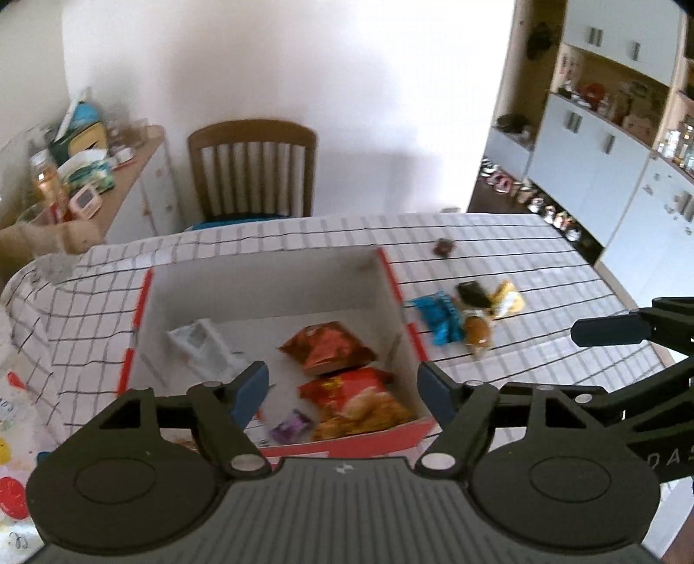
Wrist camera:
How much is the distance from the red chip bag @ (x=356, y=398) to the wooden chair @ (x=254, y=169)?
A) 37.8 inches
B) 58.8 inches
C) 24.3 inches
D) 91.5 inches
A
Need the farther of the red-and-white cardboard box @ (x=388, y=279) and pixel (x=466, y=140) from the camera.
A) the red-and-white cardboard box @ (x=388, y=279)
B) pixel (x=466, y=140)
B
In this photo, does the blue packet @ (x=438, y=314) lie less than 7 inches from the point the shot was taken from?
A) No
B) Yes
A
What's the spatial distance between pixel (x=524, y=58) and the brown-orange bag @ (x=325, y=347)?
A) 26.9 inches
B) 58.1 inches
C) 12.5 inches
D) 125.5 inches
D
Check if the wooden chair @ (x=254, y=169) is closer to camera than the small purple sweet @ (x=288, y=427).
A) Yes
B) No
B
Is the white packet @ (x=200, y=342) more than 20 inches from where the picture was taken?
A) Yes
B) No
B
